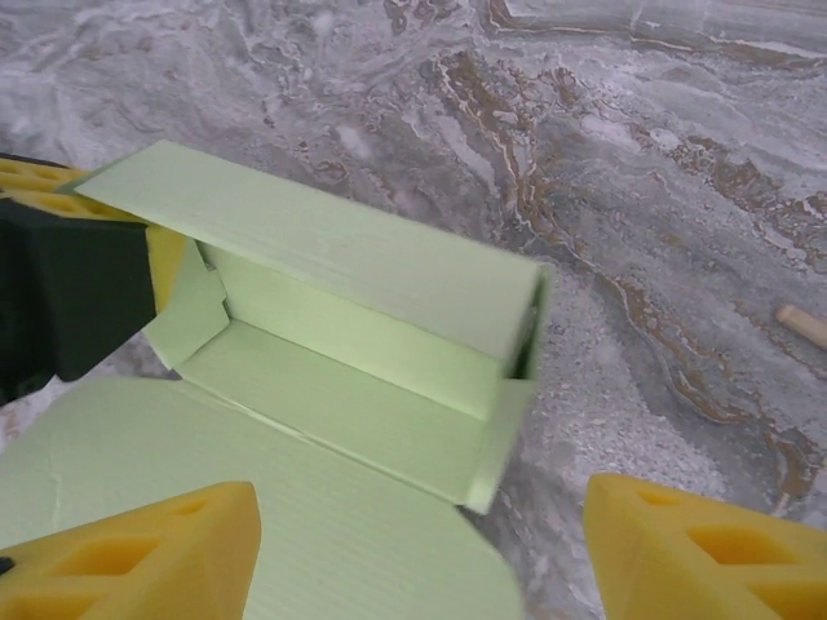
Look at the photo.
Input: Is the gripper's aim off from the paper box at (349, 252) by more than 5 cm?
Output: no
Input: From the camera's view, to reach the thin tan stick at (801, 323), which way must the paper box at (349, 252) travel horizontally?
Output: right
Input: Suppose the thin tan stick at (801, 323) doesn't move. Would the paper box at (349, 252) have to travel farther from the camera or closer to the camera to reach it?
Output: farther
